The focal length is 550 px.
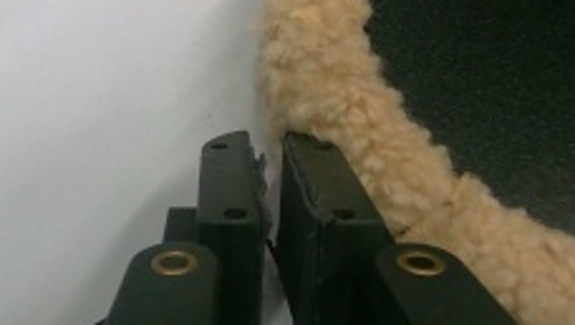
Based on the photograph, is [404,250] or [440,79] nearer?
[404,250]

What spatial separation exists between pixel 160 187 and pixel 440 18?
2.64 inches

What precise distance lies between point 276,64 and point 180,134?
33mm

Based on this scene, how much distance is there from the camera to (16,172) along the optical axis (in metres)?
0.113

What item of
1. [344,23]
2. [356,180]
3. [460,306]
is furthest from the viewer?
[344,23]

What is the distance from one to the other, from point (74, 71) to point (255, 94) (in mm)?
44

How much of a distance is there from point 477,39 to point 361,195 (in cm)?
5.1

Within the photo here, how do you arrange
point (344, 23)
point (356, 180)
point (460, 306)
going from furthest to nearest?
1. point (344, 23)
2. point (356, 180)
3. point (460, 306)

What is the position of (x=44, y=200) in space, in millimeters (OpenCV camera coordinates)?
(-51, 8, 111)

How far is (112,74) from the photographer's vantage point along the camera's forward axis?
0.128m

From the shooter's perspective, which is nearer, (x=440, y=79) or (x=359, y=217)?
(x=359, y=217)

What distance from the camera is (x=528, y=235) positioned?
3.72 inches

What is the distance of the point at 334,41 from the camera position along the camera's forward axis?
105 mm

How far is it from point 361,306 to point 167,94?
72 millimetres

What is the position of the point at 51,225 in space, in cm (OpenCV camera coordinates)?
(-4.9, 1.3, 10.9)

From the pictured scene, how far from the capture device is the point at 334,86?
102 millimetres

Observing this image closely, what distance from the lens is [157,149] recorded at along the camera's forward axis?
12.0 cm

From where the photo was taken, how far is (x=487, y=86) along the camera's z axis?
0.366 ft

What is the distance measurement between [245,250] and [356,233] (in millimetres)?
16

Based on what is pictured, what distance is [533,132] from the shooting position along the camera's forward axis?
0.109 metres

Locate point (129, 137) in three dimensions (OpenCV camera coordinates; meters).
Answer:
(-0.036, -0.006, 0.121)

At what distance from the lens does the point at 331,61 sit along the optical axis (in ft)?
0.339
